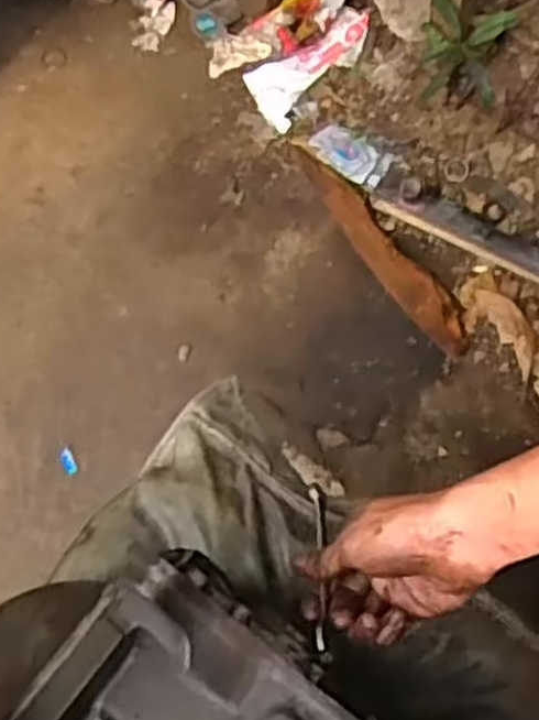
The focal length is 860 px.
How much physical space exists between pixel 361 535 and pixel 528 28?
94.4 cm

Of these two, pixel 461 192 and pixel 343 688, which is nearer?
pixel 343 688

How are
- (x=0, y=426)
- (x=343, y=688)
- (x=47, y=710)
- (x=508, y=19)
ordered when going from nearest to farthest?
(x=47, y=710), (x=343, y=688), (x=508, y=19), (x=0, y=426)

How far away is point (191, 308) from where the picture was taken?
4.367 feet

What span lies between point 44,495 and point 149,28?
0.810 meters

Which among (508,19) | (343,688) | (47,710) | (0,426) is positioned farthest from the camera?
(0,426)

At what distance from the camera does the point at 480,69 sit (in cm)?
124.2

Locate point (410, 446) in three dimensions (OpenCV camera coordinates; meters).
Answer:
(0.200, 0.120, 1.215)

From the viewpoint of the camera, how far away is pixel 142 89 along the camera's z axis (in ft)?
4.671

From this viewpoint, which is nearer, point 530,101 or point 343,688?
point 343,688

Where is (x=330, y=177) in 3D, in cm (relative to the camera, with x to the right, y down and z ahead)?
(9.6, -28.7, 133.1)

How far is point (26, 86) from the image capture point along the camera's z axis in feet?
4.942

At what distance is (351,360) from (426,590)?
77.8cm

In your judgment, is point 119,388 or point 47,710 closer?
point 47,710

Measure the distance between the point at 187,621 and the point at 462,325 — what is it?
0.868 m

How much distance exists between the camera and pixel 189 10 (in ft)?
4.922

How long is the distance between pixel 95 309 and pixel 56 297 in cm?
5.7

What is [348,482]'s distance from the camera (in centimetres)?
121.1

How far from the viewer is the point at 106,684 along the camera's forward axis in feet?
1.682

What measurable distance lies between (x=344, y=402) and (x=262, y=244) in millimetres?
291

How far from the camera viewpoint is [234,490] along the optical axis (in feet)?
2.290

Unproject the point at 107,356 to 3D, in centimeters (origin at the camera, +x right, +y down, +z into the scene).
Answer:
(-23.5, -1.0, 131.4)

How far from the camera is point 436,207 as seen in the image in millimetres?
1279
